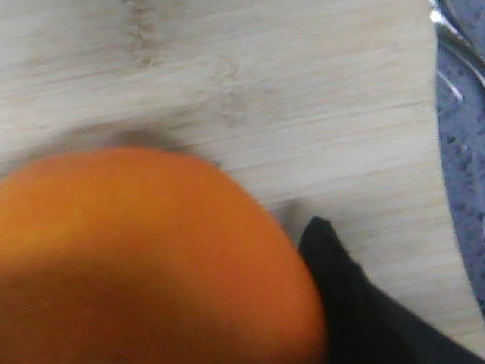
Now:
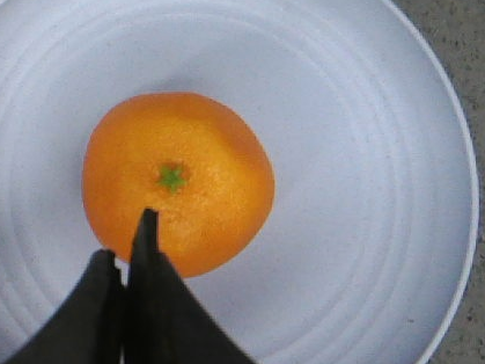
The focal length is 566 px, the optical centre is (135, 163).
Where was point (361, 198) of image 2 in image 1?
out of view
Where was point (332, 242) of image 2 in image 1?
out of view
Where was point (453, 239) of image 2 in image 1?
out of view
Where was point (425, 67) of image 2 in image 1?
out of view
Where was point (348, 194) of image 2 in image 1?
out of view
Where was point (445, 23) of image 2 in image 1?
out of view
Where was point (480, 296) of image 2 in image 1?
out of view
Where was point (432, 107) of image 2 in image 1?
out of view
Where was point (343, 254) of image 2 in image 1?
out of view
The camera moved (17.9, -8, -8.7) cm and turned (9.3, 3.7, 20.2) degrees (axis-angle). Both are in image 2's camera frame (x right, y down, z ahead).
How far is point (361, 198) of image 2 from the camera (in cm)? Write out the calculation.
In image 1: out of view, so can't triangulate
Estimated depth: about 25.8 cm
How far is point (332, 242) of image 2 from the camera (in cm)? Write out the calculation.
In image 1: out of view, so can't triangulate
Estimated depth: about 25.7 cm
